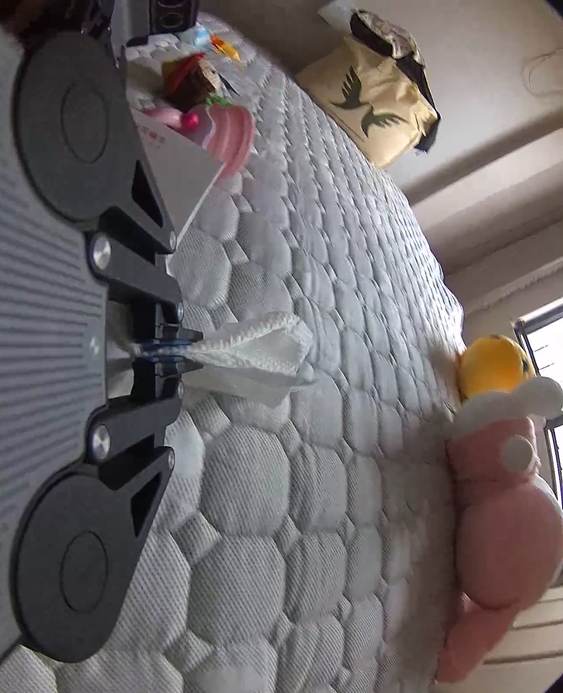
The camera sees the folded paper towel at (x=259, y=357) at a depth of 13.7 cm.
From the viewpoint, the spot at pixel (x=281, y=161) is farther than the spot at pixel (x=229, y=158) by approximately 17.7 cm.
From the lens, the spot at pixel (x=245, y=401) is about 20.9 cm away.
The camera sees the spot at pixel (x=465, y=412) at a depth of 46.9 cm.
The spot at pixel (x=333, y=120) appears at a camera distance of 97.0 cm.
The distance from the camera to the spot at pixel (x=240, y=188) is 30.7 cm.
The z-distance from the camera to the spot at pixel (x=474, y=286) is 180.3 cm.
